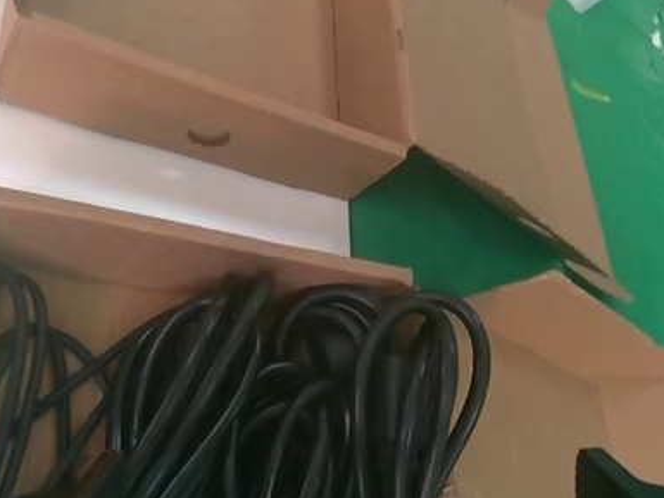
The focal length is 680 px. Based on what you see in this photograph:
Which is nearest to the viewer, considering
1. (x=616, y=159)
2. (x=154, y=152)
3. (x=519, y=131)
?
(x=154, y=152)

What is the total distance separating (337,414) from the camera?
247mm

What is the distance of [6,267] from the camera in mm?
227

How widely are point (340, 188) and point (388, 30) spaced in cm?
8.9

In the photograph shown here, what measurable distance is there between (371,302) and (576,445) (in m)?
0.17

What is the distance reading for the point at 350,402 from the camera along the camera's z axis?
0.25 metres

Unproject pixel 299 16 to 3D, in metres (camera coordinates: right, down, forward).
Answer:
(-0.019, -0.136, 0.386)

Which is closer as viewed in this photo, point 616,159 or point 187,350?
point 187,350

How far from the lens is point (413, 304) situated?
0.26 meters

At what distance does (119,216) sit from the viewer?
22.0cm

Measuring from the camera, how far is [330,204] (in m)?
0.34

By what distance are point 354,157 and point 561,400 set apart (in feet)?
0.58

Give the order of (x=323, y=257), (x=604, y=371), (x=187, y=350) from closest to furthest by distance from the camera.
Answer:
(x=187, y=350) → (x=323, y=257) → (x=604, y=371)

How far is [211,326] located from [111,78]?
106mm

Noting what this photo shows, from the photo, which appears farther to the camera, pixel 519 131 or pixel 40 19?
pixel 519 131

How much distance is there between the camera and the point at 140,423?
8.98 inches

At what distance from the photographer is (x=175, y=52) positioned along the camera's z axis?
1.078 feet

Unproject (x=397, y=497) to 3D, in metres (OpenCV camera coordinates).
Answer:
(0.022, 0.082, 0.229)

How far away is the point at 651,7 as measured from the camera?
26.50 inches

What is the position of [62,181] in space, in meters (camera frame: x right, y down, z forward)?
(-0.110, -0.028, 0.273)

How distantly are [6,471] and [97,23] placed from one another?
202 mm

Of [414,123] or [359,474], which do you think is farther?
[414,123]

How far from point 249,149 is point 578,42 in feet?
1.25
